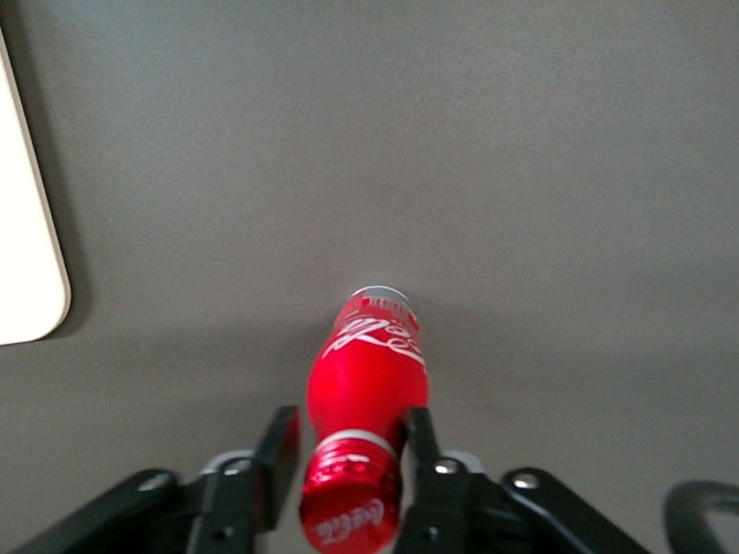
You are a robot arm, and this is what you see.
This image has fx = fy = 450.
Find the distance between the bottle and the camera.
0.157 metres
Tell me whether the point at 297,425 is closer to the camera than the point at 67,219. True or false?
true
